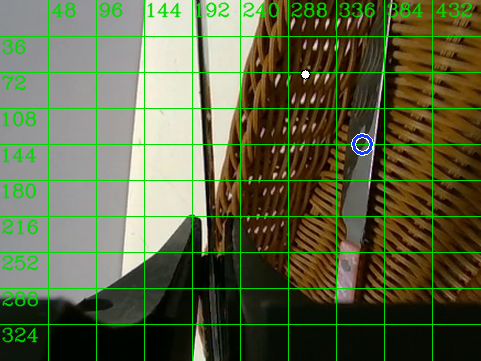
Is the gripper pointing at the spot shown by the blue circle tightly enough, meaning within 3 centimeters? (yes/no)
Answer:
No
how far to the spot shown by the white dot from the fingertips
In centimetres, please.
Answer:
9.3 centimeters
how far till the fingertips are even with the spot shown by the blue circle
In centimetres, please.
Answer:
6.6 centimeters
